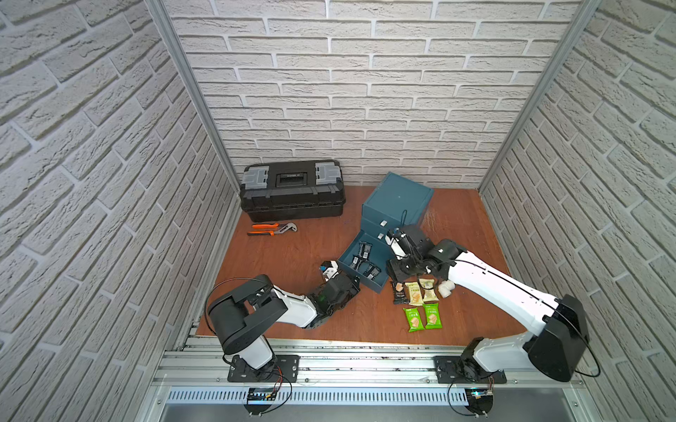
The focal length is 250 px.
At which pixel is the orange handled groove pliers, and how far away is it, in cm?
(276, 228), 107.5 cm
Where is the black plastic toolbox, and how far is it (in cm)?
(286, 190), 98.7 cm
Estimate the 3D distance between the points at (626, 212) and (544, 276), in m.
0.338
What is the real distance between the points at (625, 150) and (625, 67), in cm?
20.4
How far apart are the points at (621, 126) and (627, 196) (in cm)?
17.2
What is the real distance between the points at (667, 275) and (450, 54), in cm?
78.0
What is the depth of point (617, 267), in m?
0.634
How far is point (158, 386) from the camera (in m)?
0.733
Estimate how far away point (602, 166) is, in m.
0.670
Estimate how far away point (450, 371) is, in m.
0.751
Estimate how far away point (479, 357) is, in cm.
63.2
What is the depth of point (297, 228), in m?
1.074
